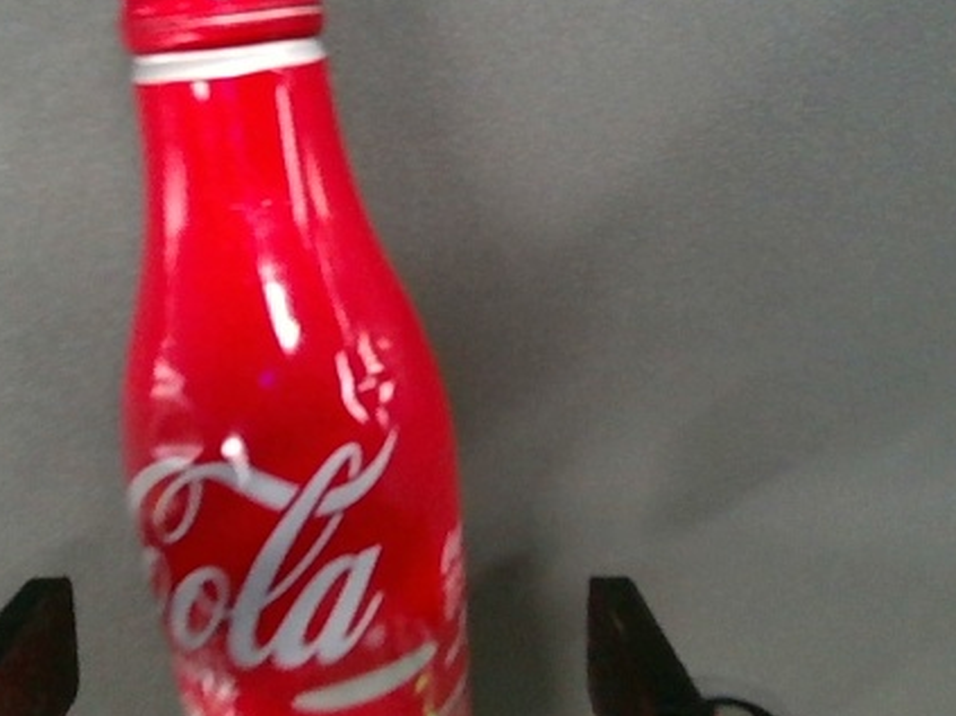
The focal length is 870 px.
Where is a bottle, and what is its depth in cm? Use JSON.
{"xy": [288, 428], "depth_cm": 11.7}
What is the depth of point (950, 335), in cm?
15.7
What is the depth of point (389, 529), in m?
0.124
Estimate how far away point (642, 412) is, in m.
0.159
